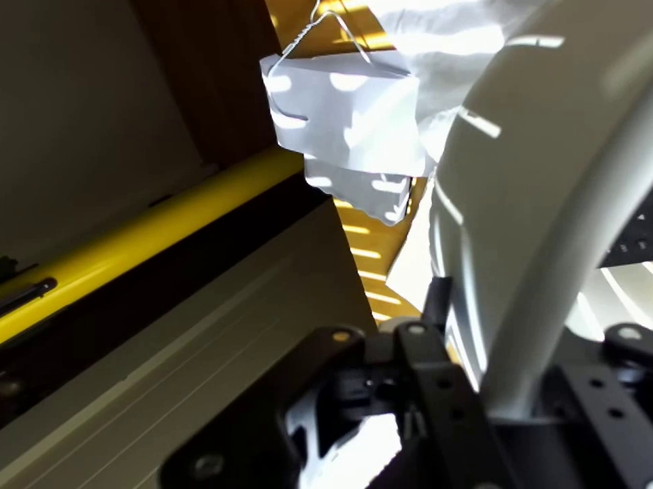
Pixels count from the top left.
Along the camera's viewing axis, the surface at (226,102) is 1.98 metres out.
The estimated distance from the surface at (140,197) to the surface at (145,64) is 0.56 metres.
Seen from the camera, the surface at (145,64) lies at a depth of 2.16 metres.
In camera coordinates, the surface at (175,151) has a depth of 2.31 metres.
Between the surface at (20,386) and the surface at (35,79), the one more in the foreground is the surface at (20,386).
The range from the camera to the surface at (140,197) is 2.23 metres.
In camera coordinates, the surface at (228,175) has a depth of 0.86 metres.
